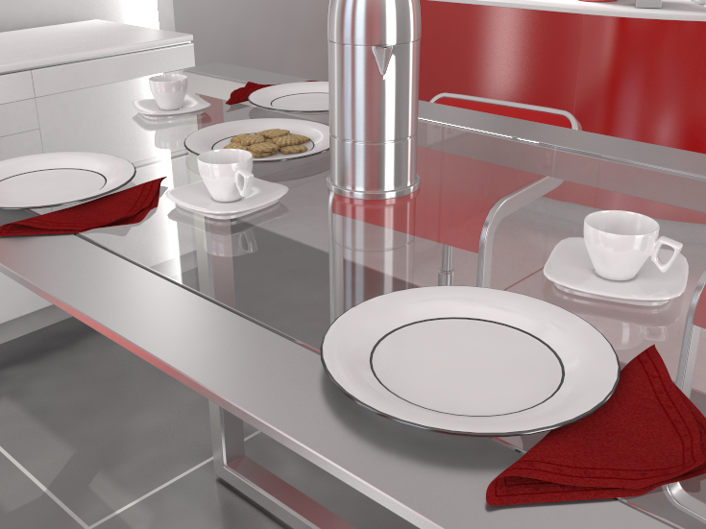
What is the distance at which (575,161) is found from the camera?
1.10m

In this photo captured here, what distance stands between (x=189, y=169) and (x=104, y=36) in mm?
1963

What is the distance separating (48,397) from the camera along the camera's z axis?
2.41 meters

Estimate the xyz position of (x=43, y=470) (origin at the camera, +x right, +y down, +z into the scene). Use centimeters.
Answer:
(-77, 52, 211)

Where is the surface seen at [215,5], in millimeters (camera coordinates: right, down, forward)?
(-565, -1067, 3455)

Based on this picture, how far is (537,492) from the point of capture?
51 cm

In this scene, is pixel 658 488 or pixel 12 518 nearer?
pixel 658 488

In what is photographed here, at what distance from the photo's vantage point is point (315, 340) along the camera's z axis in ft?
2.23

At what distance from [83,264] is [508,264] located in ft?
1.34

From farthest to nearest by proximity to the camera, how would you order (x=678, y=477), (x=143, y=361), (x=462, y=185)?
(x=143, y=361), (x=462, y=185), (x=678, y=477)

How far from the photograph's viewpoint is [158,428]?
2.27 meters

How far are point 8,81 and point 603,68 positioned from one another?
85.1 inches

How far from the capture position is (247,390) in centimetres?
61

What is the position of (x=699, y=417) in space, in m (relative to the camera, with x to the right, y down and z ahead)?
(0.23, 0.10, 0.58)

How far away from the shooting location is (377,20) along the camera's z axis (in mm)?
901

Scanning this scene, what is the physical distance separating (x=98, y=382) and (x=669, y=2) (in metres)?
2.59

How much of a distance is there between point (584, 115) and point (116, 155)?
8.58 ft

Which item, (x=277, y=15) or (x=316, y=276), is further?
(x=277, y=15)

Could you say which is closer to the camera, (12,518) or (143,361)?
(12,518)

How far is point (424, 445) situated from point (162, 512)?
1.57 metres

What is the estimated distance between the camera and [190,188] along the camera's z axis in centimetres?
98

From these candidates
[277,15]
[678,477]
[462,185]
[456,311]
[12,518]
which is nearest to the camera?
[678,477]

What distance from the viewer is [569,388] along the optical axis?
1.98ft
